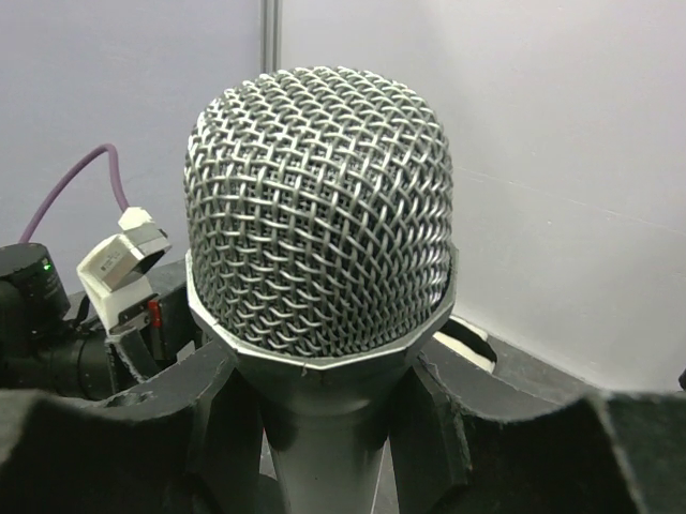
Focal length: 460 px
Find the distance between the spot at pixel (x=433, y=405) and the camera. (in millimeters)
73 mm.
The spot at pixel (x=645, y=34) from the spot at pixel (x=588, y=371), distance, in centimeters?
44.4 cm.
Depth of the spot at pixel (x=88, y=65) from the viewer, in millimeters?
702 mm.
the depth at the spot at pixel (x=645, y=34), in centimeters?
54.0 cm.
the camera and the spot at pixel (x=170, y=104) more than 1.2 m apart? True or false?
False.
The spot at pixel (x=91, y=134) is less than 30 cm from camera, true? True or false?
False.
